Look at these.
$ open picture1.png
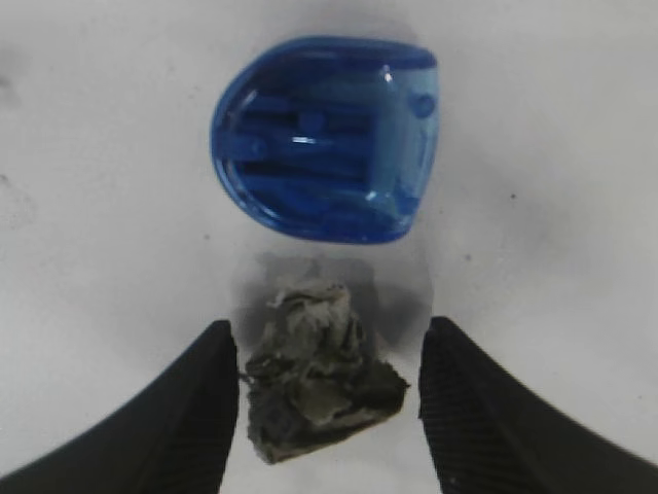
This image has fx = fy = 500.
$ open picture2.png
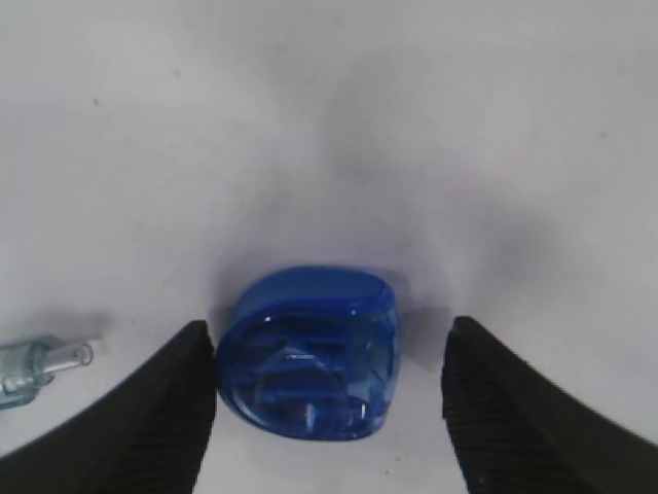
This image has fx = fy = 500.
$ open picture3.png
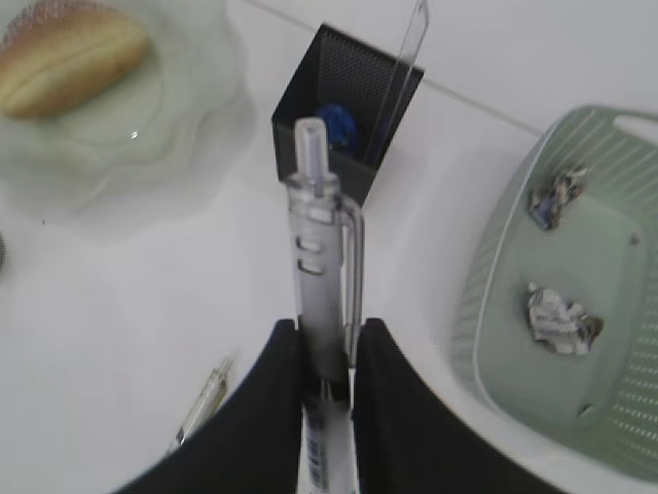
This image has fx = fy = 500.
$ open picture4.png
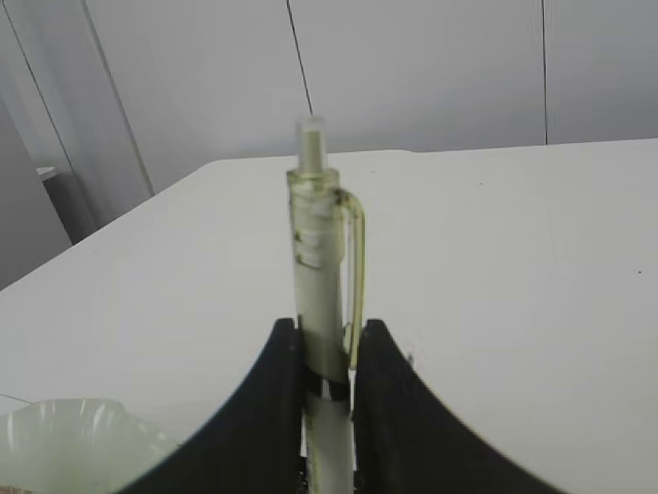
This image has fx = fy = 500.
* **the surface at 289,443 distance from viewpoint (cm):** 8
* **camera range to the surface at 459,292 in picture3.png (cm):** 39
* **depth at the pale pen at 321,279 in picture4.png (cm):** 11
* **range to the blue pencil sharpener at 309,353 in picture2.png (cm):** 11
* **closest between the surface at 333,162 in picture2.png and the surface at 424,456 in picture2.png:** surface at 333,162 in picture2.png
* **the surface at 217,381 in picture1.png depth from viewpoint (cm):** 10
